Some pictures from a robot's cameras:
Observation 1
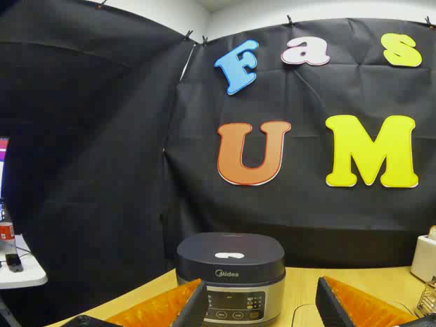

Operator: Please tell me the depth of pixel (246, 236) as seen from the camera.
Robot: 478 millimeters
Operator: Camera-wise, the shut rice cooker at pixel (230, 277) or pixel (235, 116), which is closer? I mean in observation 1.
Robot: the shut rice cooker at pixel (230, 277)
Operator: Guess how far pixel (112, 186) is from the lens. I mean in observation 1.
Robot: 864 millimeters
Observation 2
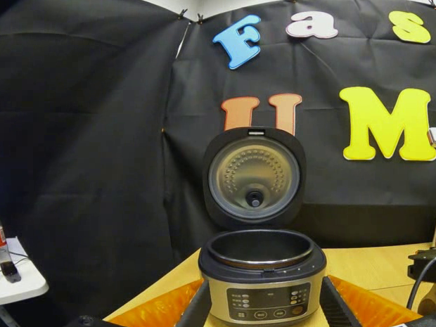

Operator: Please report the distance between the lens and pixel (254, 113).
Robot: 803 millimeters
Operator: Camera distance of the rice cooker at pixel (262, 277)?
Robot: 242 millimeters
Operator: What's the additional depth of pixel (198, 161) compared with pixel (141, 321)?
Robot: 774 millimeters
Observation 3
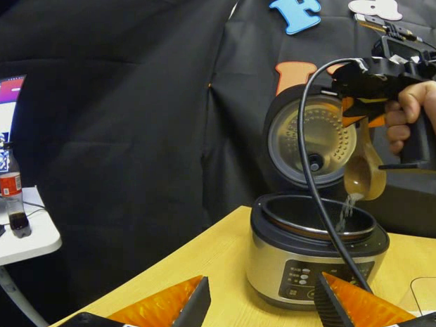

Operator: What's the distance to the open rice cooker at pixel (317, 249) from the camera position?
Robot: 207 millimeters
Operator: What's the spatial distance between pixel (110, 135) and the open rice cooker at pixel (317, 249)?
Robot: 744 millimeters
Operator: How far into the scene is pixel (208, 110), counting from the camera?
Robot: 870 millimeters
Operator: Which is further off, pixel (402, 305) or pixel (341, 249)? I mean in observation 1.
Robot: pixel (341, 249)
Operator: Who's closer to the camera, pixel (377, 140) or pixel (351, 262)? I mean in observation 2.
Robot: pixel (351, 262)
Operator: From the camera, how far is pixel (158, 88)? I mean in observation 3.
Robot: 774 millimeters
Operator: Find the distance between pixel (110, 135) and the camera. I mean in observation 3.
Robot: 720 millimeters
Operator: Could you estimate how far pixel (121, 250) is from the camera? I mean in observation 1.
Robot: 825 millimeters
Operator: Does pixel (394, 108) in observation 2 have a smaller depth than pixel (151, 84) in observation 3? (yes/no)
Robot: yes
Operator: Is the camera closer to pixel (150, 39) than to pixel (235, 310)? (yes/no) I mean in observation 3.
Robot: no
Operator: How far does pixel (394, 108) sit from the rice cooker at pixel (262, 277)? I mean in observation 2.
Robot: 697 millimeters
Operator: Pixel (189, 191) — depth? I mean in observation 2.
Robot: 893 millimeters
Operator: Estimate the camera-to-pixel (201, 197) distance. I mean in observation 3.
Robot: 893 millimeters
